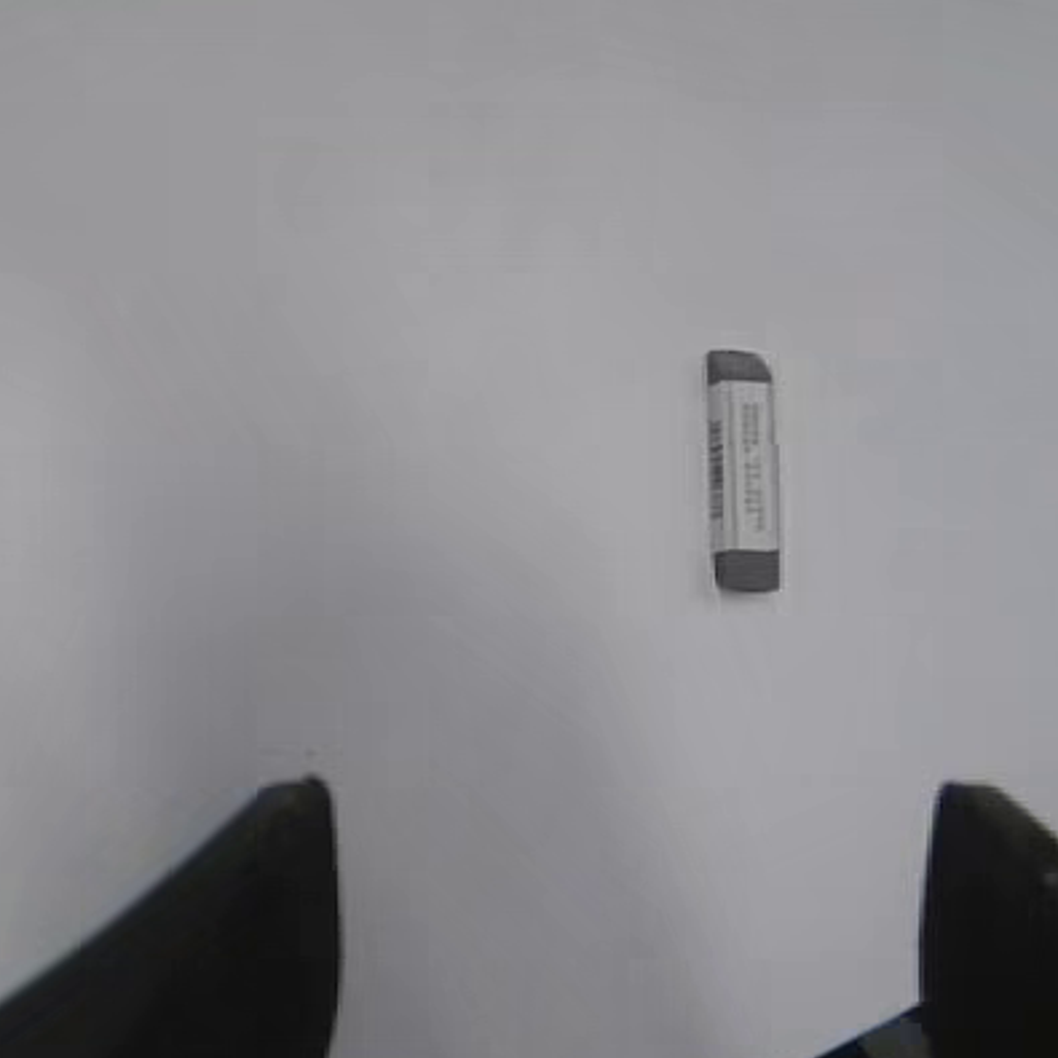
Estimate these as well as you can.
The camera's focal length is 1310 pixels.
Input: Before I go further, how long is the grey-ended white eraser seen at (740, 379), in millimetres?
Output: About 63 millimetres, I think.
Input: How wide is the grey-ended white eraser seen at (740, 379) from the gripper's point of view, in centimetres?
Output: 1.8 centimetres
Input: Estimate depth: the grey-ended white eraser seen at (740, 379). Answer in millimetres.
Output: Approximately 340 millimetres.
